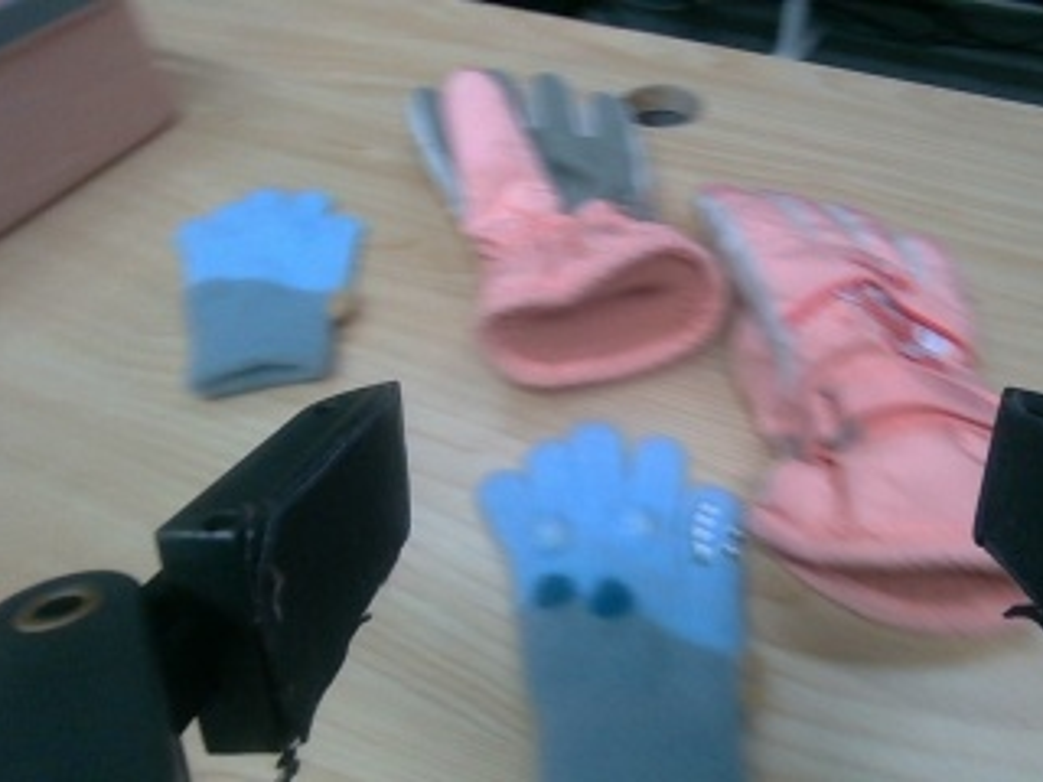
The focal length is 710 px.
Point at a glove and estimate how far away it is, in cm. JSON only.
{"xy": [601, 288], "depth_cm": 26.0}
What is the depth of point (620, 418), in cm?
27.8
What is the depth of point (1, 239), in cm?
35.1
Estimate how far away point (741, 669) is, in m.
0.217
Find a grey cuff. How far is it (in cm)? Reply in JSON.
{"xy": [259, 327], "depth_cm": 29.2}
